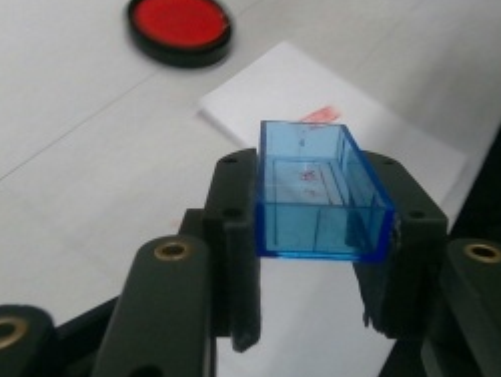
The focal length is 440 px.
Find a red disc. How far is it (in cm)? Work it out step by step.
Pixel: (179, 17)
Edges: (133, 19), (225, 19)
Apparent span = 225 - 133 = 92 px
Physical span ≈ 5.9 cm
Distance = focal length · physical span / apparent span = 440 · 5.9 / 92 = 28.2 cm
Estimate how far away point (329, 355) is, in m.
0.201
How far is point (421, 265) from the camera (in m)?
0.086
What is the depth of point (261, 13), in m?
0.320
